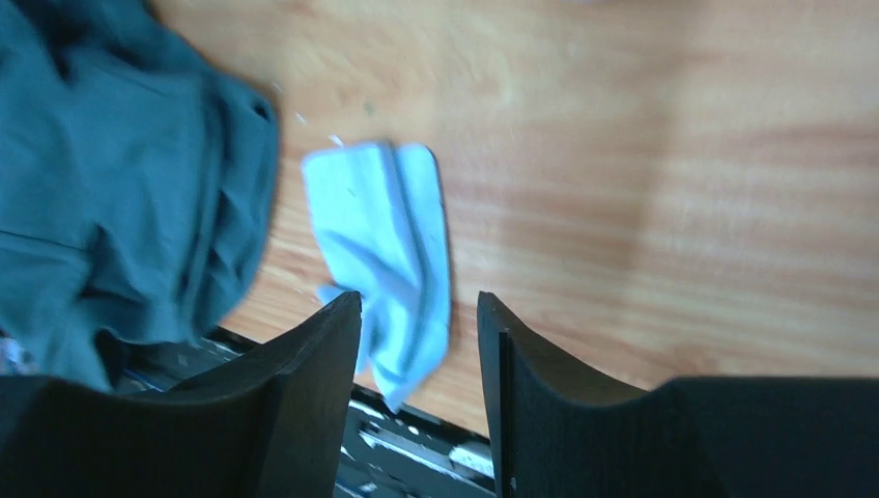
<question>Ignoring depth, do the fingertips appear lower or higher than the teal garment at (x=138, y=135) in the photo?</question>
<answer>lower</answer>
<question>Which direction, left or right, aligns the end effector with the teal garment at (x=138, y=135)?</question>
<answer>left</answer>
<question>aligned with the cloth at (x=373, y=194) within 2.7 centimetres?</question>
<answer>no</answer>
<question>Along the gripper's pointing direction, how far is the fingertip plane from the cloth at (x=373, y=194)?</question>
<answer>8.3 centimetres</answer>
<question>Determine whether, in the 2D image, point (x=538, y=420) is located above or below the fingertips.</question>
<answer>below</answer>
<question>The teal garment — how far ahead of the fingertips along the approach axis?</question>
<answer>12.1 centimetres</answer>
